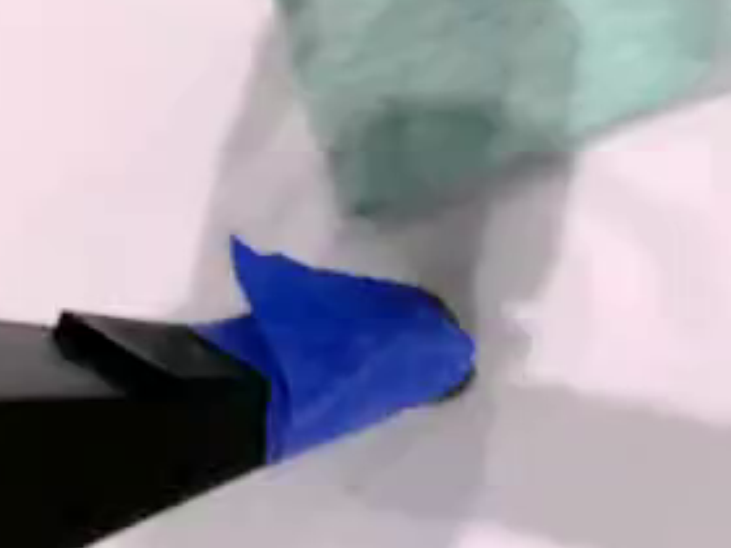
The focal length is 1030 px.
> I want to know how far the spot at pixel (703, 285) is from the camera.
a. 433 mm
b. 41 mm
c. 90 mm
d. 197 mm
c
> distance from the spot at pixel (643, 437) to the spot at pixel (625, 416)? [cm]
0.3 cm
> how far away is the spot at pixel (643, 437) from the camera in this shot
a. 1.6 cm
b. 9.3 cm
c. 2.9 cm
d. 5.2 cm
b
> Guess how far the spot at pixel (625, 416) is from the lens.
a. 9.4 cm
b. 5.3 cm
a
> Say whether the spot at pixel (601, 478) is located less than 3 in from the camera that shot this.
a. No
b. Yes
a
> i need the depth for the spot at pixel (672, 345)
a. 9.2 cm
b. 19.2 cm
a
